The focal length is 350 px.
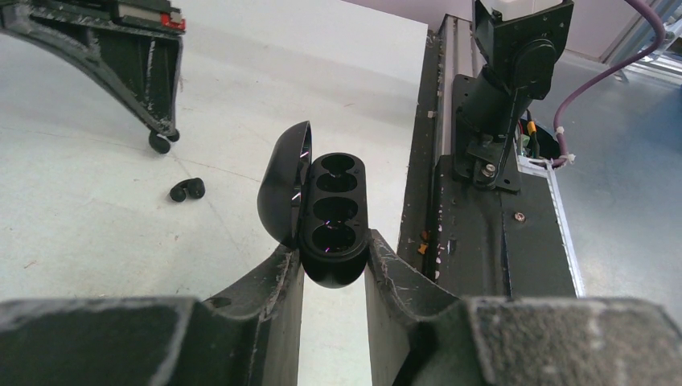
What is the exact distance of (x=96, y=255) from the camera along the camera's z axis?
241 mm

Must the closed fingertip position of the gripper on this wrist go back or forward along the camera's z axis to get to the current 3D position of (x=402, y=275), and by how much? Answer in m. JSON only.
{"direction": "back", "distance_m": 0.056}

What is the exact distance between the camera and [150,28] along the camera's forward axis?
0.243m

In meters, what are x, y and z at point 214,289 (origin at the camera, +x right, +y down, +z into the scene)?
(-0.090, 0.067, 0.241)

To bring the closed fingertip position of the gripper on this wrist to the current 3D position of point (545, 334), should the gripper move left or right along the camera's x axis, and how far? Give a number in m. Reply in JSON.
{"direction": "right", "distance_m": 0.022}

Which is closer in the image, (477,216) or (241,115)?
(477,216)

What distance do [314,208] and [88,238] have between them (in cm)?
21.3

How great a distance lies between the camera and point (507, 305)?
0.113 feet

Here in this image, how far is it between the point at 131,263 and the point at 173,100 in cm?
13.5

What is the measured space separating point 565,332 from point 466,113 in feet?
1.276

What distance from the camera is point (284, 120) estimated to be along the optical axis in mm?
367

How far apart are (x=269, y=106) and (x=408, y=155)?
159mm

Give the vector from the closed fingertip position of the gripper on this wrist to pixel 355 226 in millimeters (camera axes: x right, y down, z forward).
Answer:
(7, -6, -28)

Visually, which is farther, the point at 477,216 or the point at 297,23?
the point at 297,23

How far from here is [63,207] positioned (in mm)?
259

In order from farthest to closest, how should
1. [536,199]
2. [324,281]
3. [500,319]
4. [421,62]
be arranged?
[421,62], [536,199], [324,281], [500,319]

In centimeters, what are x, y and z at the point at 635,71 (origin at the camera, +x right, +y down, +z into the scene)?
(51.3, -21.4, 60.1)

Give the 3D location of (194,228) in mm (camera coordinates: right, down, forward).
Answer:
(-116, 27, 267)

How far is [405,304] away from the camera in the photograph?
0.236ft

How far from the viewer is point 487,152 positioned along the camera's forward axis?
0.365m

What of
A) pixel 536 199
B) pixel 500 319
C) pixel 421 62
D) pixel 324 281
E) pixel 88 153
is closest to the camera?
pixel 500 319

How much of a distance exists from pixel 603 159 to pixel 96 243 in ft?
1.739

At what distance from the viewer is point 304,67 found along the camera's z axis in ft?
1.434

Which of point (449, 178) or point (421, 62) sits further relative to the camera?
point (421, 62)

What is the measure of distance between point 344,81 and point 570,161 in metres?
0.284

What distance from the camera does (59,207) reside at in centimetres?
25.9

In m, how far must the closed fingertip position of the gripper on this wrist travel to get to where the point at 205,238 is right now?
0.155
